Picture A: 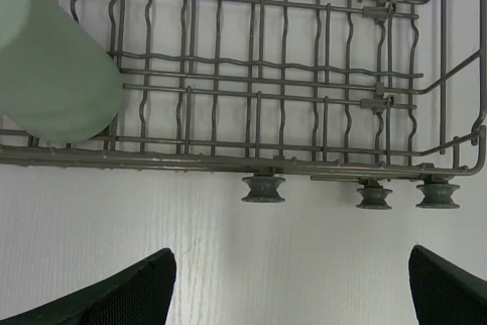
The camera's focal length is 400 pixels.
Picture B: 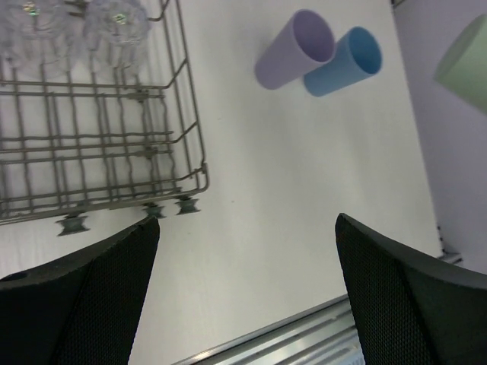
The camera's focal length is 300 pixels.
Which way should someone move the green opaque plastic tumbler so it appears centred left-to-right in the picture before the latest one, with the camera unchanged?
right
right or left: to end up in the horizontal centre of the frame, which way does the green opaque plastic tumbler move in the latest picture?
left
